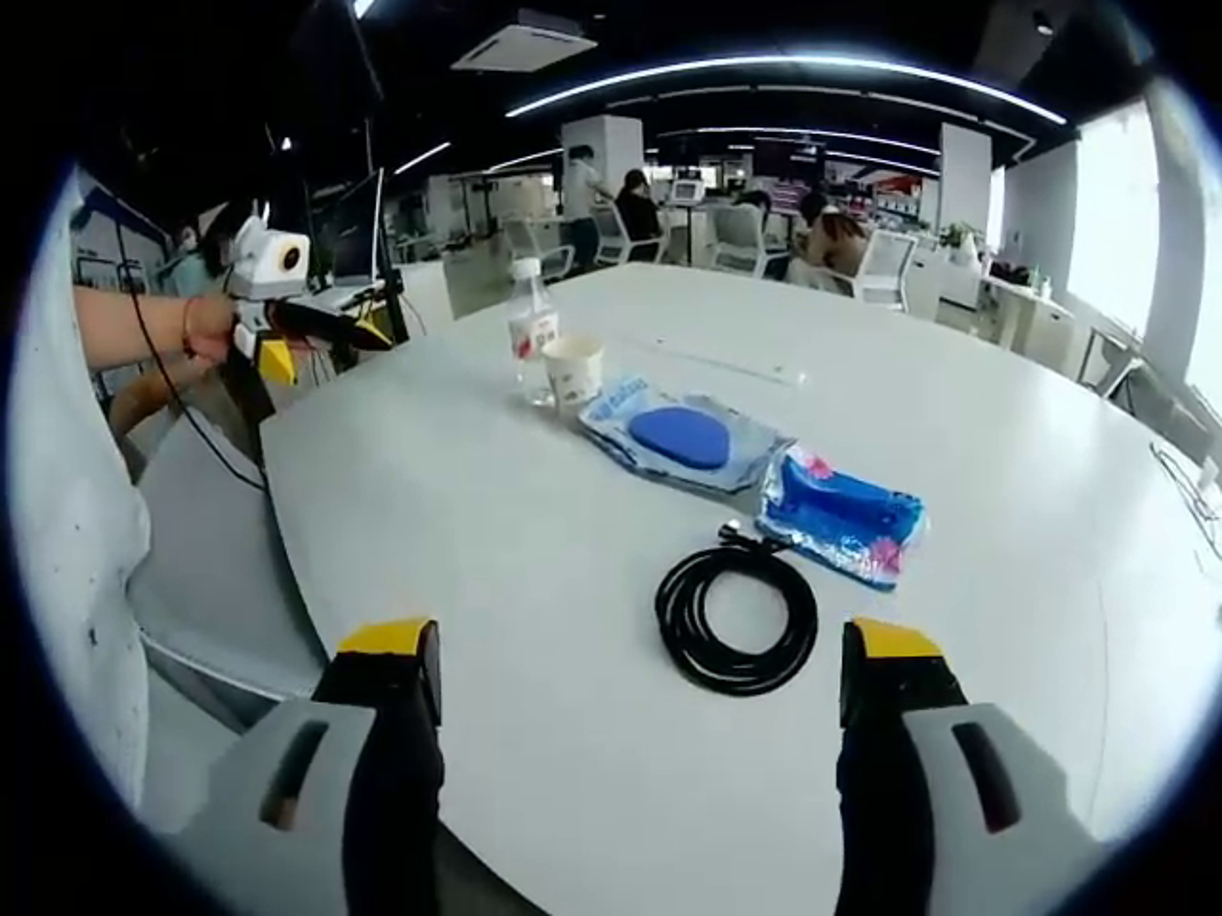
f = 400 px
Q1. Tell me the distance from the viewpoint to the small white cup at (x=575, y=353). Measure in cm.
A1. Close to 44.5 cm.

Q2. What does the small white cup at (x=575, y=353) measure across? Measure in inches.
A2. I'd put it at 2.3 in.

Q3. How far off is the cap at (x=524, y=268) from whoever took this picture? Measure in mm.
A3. It's 407 mm away.

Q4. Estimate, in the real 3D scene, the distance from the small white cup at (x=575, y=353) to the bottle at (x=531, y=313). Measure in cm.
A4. Straight line: 6.9 cm.

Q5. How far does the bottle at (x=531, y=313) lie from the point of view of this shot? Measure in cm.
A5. About 42.8 cm.

